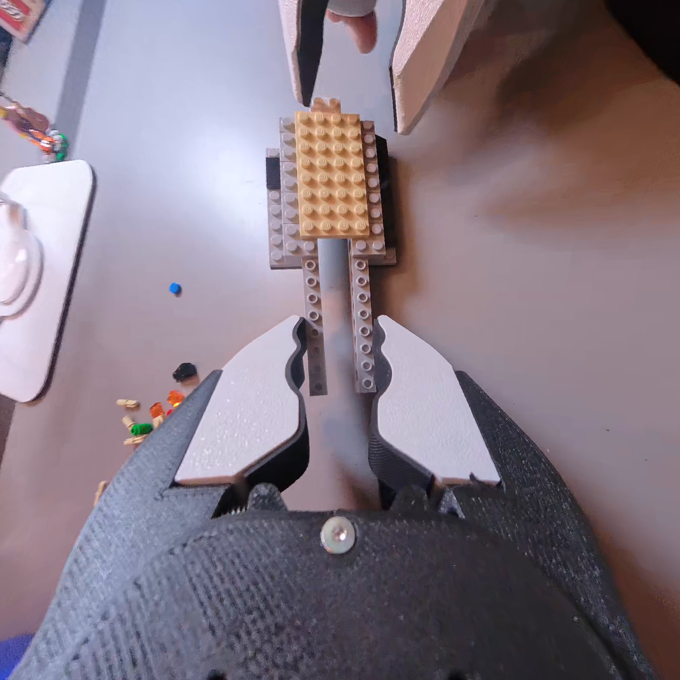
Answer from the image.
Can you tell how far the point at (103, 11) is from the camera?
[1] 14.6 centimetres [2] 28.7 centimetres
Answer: 2
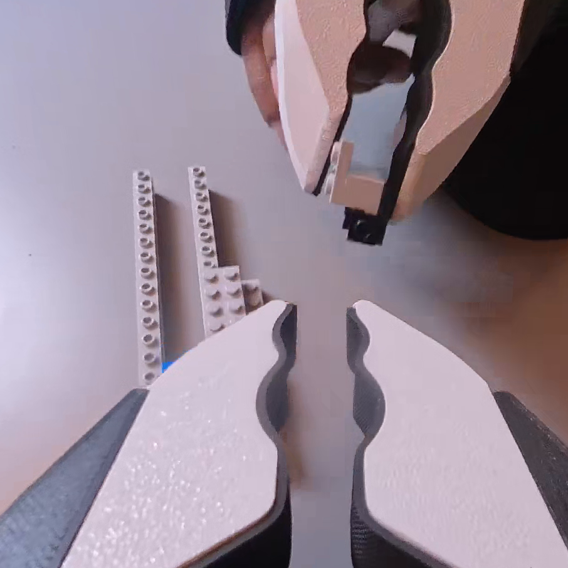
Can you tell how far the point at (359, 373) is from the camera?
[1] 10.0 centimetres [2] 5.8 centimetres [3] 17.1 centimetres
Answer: 1
